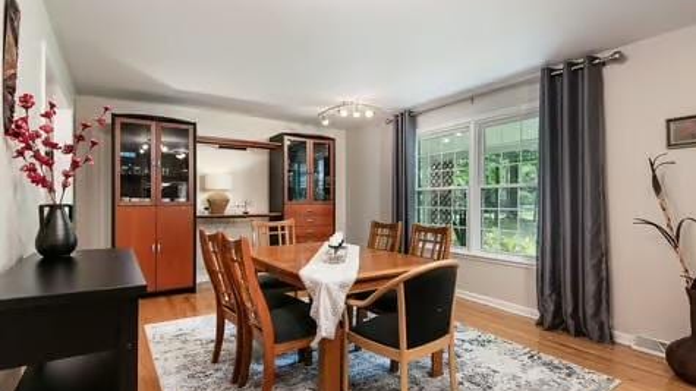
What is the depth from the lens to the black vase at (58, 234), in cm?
166.2
